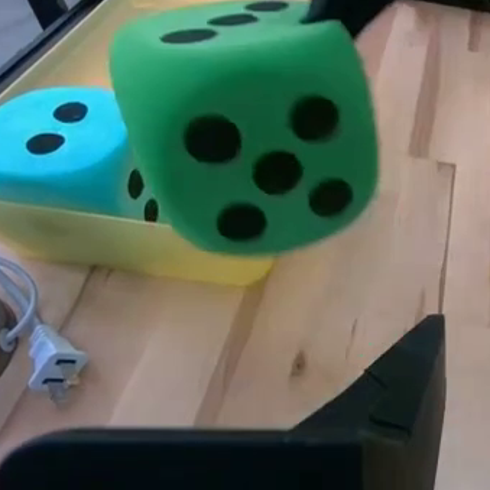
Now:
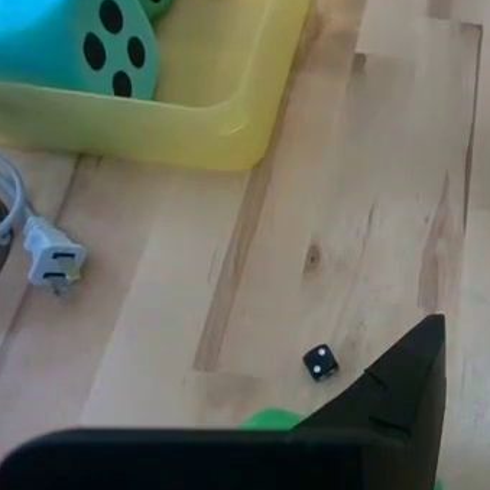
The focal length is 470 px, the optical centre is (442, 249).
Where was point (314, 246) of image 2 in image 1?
[300, 354]
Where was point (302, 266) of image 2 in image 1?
[289, 372]
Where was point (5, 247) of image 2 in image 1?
[8, 354]
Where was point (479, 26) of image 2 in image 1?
[452, 165]
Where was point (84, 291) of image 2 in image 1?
[79, 396]
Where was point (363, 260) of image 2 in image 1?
[345, 369]
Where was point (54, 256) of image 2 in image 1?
[57, 362]
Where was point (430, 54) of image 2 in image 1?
[410, 187]
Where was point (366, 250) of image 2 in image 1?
[348, 359]
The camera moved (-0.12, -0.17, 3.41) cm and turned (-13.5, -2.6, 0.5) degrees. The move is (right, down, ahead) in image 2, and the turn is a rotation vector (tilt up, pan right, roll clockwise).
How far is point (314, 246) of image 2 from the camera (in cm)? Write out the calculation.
In image 1: (300, 354)
Lens distortion: small
Without the rotation = (300, 354) rotated by (13.5, 2.6, -0.5) degrees = (327, 242)
Parallax in x = 327 − 314 = 13 px
Pixels from centre = 327 − 442 = -115 px
Depth = (focal length × move right − pixels from centre × move ahead) ÷ parallax = (470 × (-0.12) − (-115) × 3.41) ÷ 13 = (-56.4 − (-392.15)) ÷ 13 = 335.75 ÷ 13 = 25.8 cm
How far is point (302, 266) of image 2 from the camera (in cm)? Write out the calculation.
In image 1: (289, 372)
Lens distortion: small
Without the rotation = (289, 372) rotated by (13.5, 2.6, -0.5) degrees = (317, 259)
Parallax in x = 317 − 302 = 15 px
Pixels from centre = 317 − 442 = -125 px
Depth = (focal length × move right − pixels from centre × move ahead) ÷ parallax = (470 × (-0.12) − (-125) × 3.41) ÷ 15 = (-56.4 − (-426.25)) ÷ 15 = 369.85 ÷ 15 = 24.7 cm
